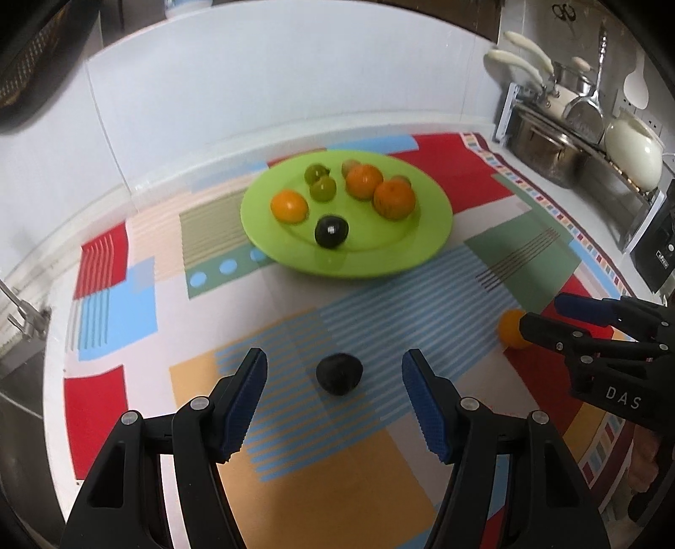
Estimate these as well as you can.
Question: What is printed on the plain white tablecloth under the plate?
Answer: The tablecloth isn't plain white; it has a patchwork pattern of colourful blocks and stripes.

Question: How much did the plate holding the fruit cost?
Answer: The photo can't show what the plate cost, so I can't tell.

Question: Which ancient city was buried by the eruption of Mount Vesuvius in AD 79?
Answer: Pompeii was buried by the eruption of Mount Vesuvius in AD 79.

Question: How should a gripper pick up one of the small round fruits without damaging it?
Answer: Grip gently around its sides

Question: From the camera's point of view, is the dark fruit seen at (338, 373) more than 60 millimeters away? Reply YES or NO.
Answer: YES

